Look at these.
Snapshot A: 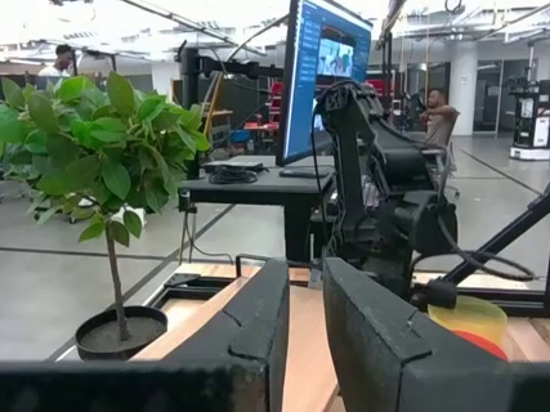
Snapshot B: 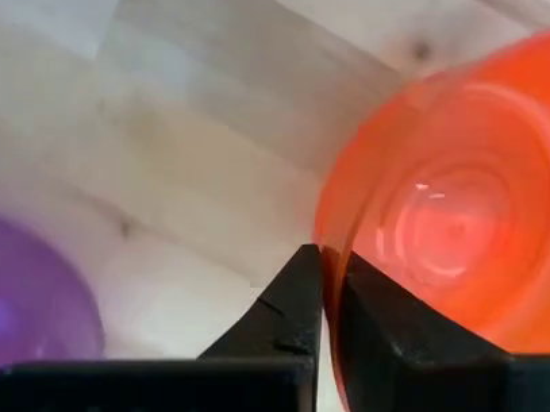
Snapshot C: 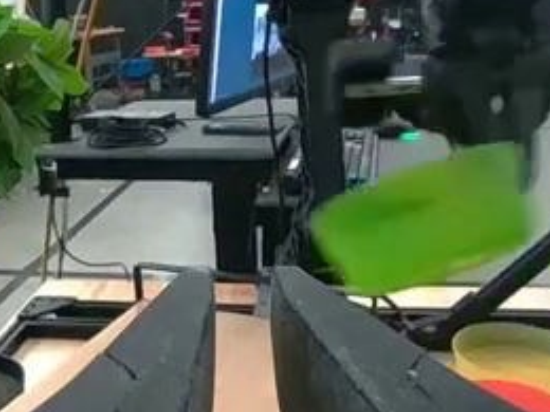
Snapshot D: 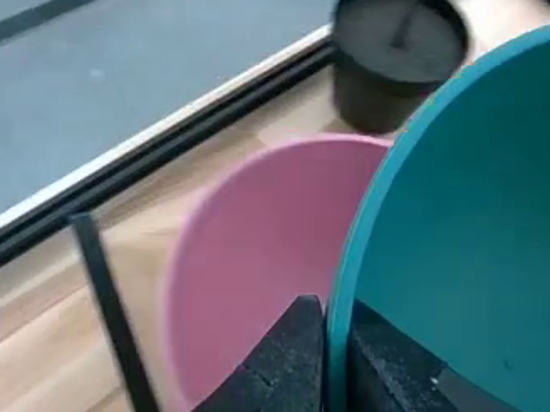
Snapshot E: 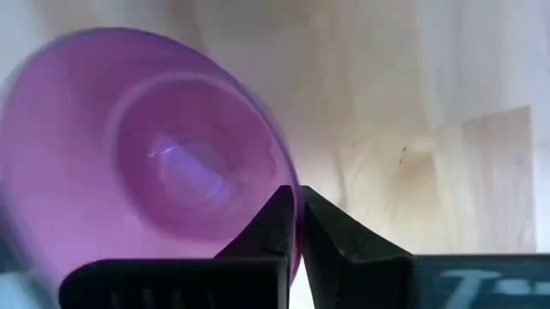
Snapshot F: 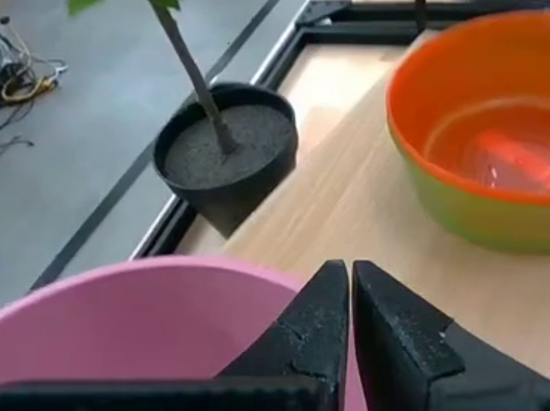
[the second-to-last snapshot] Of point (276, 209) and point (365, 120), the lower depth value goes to point (276, 209).
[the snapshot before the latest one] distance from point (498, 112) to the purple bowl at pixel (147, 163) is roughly 0.17 m
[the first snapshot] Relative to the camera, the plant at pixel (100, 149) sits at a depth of 0.40 m.
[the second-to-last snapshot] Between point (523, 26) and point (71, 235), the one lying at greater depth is point (71, 235).
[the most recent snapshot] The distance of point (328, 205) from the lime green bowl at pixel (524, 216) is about 0.10 m.
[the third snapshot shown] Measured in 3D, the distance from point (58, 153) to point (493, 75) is 0.98 m.
